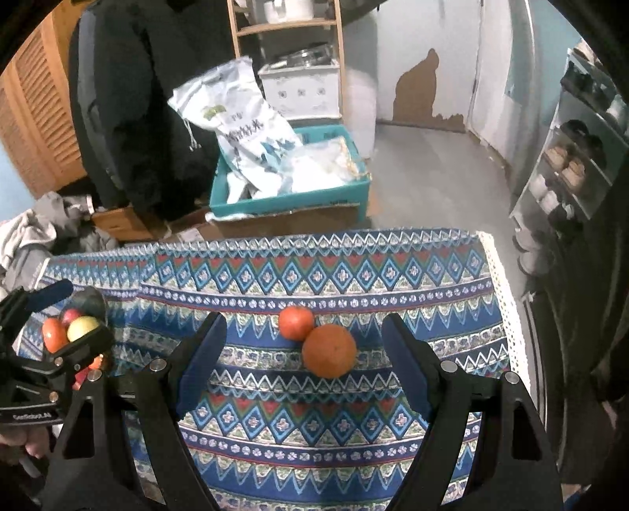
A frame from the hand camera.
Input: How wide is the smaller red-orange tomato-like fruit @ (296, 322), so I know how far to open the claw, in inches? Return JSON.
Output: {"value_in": 1.8}
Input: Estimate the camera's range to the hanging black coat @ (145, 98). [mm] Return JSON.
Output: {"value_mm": 391}
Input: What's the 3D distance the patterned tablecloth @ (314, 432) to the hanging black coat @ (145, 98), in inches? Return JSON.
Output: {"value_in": 28.2}
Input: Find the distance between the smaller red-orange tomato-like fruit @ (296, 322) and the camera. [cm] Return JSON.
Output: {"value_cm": 28.2}
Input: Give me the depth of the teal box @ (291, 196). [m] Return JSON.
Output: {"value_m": 0.484}
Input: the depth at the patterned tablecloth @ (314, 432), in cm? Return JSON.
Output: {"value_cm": 23.1}
